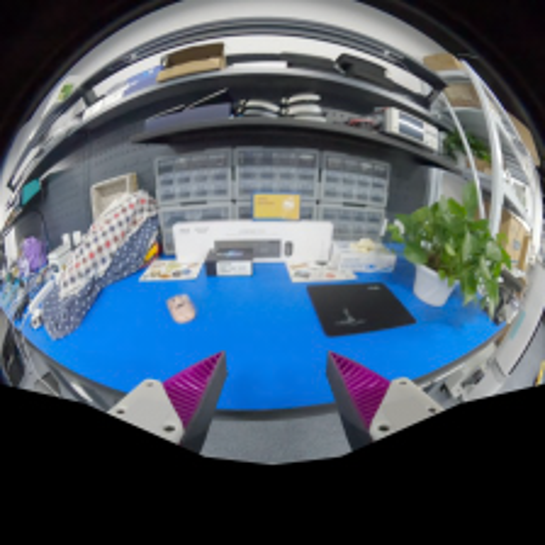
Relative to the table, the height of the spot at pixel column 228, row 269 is 25 mm.
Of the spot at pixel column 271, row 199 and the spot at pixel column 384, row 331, the spot at pixel column 271, row 199 is higher.
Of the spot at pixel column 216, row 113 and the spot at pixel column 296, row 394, the spot at pixel column 216, row 113 is higher.
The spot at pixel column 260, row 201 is 210 mm above the table.
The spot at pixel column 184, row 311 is 16 mm above the table.
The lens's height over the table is 312 mm.
